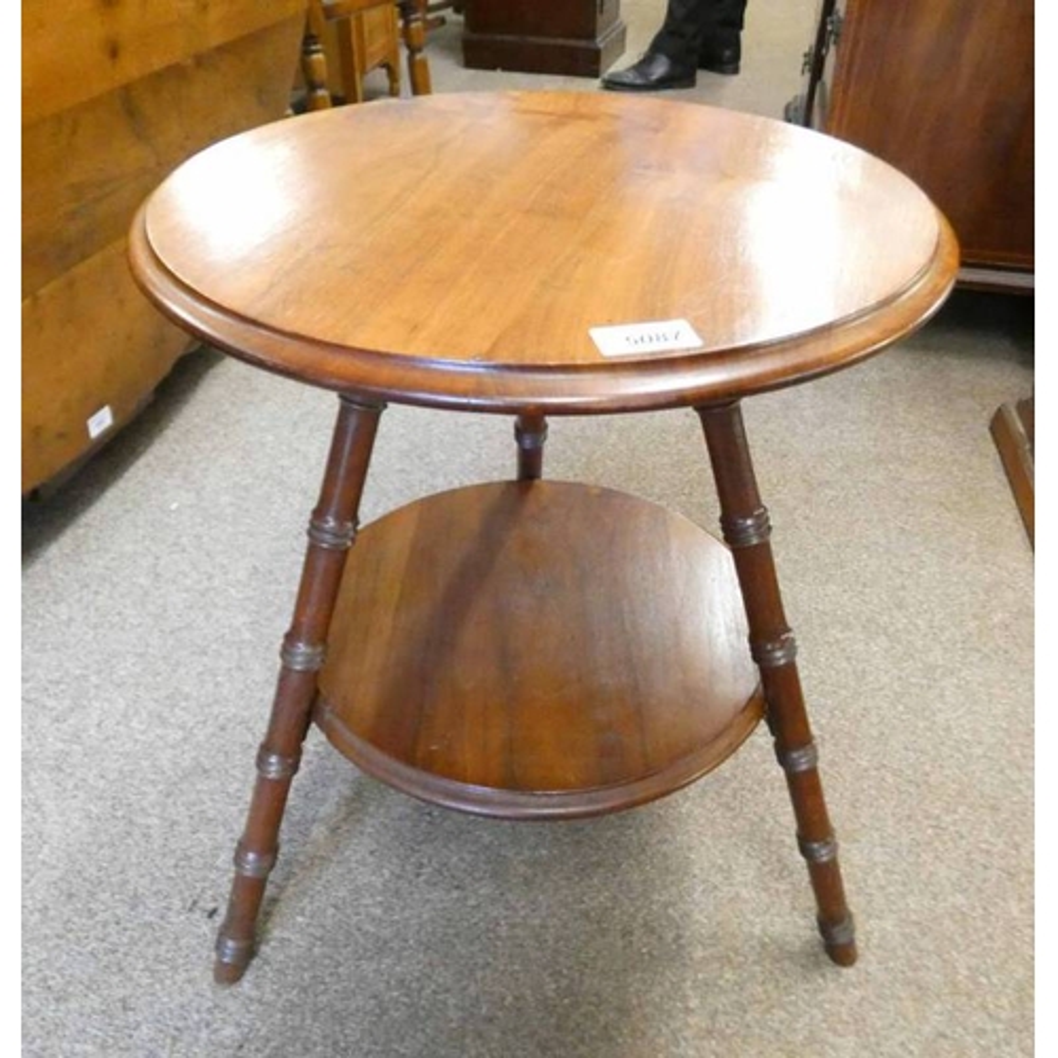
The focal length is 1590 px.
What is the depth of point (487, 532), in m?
1.763
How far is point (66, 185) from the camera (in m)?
1.908
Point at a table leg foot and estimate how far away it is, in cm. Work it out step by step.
Position in the image: (295, 682)
Opposite edges: (227, 982), (362, 407)
Size in pixels = sqrt((362 - 227)^2 + (982 - 407)^2) = 591 px
Real size: about 51.7 cm
Distance from the camera = focal length * real size / size in pixels = 1590 * 51.7 / 591 = 139.1 cm
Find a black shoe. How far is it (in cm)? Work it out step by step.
Position in the image: (652, 75)
Opposite edges: (604, 79), (695, 73)
Size in pixels = sqrt((695 - 604)^2 + (79 - 73)^2) = 91 px
Real size: about 22.5 cm
Distance from the camera = focal length * real size / size in pixels = 1590 * 22.5 / 91 = 393.1 cm
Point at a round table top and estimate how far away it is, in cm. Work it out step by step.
Position in the image: (544, 250)
Opposite edges: (132, 244), (951, 257)
Size in pixels = sqrt((951 - 132)^2 + (257 - 244)^2) = 819 px
Real size: about 67.3 cm
Distance from the camera = focal length * real size / size in pixels = 1590 * 67.3 / 819 = 130.7 cm
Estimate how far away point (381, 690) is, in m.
1.524
